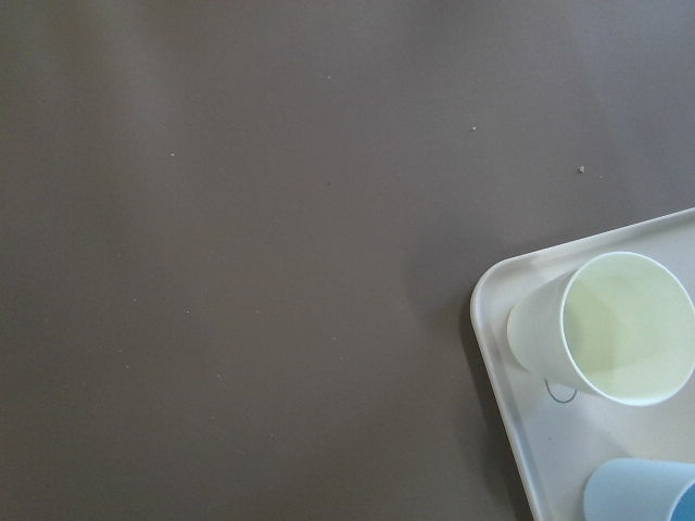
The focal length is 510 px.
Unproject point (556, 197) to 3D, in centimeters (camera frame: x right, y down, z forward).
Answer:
(14.6, -4.7, 35.4)

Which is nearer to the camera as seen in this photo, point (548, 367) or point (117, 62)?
point (548, 367)

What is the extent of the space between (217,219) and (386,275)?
112 mm

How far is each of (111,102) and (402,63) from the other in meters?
0.196

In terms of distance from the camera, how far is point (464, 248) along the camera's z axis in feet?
1.107

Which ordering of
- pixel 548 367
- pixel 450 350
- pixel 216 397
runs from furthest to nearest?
pixel 450 350
pixel 216 397
pixel 548 367

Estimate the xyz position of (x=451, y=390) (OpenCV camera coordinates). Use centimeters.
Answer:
(6.5, 8.0, 31.9)

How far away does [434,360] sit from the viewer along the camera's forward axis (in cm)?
32.1

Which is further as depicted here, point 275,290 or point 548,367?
point 275,290

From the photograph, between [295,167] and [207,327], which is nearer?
[207,327]

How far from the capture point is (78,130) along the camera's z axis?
31.5 centimetres

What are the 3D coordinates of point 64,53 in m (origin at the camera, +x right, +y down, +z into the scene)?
(-0.182, -0.135, 0.323)

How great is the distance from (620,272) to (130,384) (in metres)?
0.284

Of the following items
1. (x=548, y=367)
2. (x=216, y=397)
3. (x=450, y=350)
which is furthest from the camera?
(x=450, y=350)

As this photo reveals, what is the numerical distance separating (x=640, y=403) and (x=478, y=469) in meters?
0.108

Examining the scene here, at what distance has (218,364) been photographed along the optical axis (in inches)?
11.90

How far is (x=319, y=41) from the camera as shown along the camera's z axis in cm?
34.9

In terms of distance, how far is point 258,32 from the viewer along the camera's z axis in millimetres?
344

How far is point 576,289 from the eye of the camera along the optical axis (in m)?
0.319

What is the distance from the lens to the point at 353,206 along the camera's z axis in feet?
1.088

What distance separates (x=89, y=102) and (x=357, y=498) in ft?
0.971

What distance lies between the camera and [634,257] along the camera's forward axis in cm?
26.0

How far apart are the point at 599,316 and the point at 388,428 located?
5.93 inches
